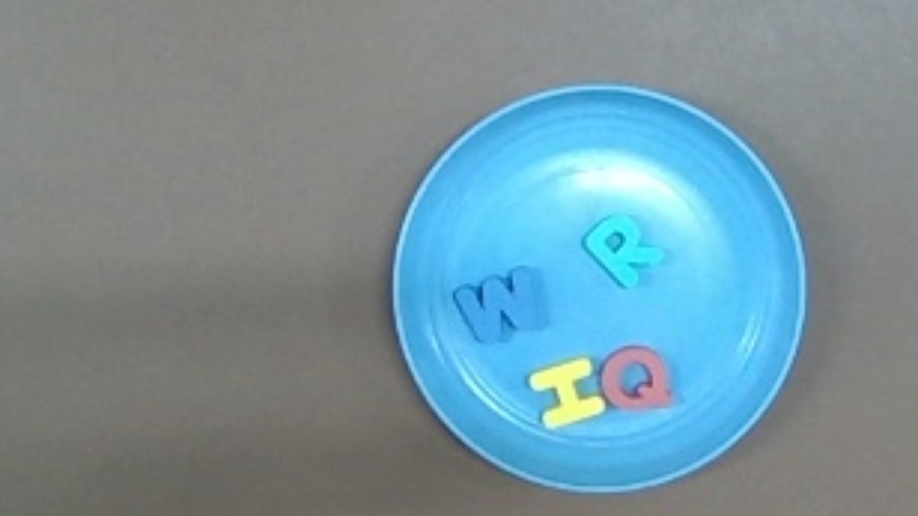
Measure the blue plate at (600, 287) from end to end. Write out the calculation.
True size ≈ 19.6 cm
Endpoints: (394, 289), (803, 289)
Size in pixels = 803 - 394 = 409 px
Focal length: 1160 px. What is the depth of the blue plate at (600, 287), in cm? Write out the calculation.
Depth = focal length × true size / size in pixels = 1160 × 19.6 / 409 = 55.6 cm
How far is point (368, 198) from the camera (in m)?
0.572
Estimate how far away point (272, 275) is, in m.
0.578
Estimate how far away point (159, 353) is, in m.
0.584
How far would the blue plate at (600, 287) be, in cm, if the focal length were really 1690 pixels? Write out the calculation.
Depth = focal length × true size / size in pixels = 1690 × 19.6 / 409 = 81.0 cm
